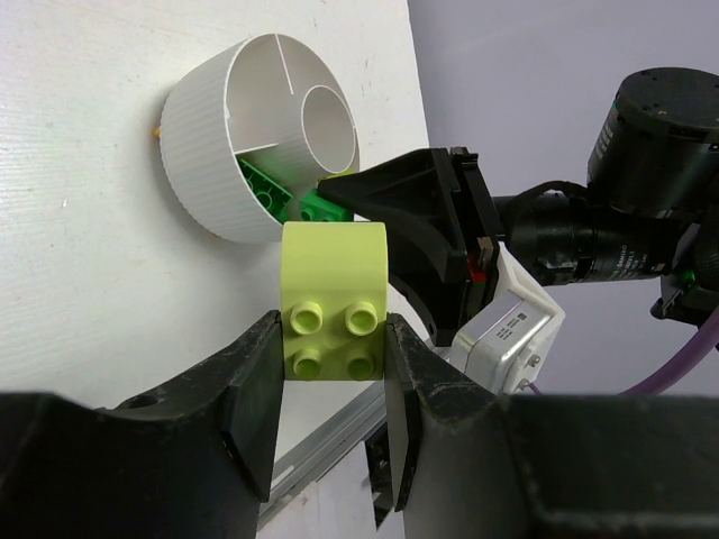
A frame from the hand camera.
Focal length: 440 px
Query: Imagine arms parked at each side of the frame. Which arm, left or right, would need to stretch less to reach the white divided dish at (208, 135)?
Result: left
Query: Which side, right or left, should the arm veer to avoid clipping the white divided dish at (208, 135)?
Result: right
